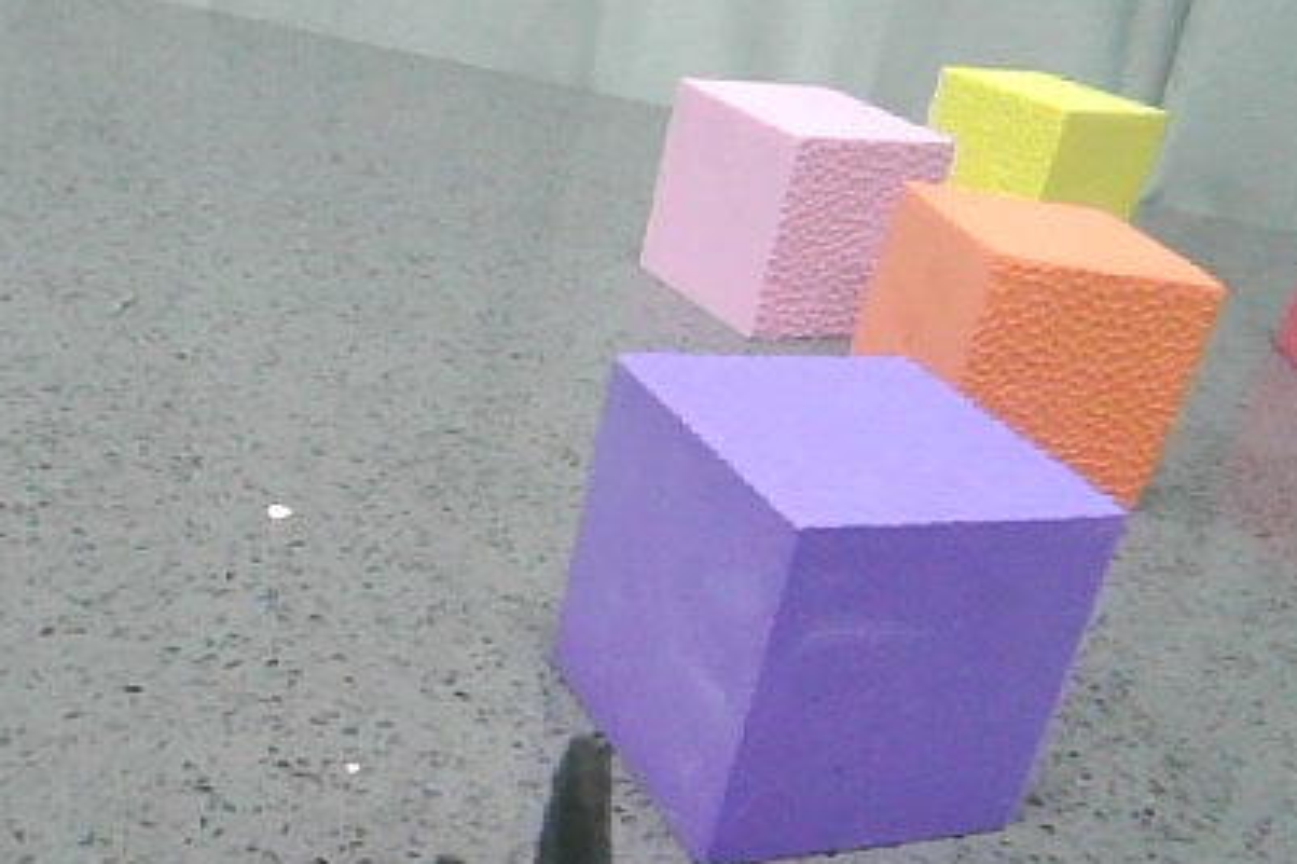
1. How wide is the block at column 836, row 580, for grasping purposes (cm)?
8.2 cm
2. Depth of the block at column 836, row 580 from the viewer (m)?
0.222 m
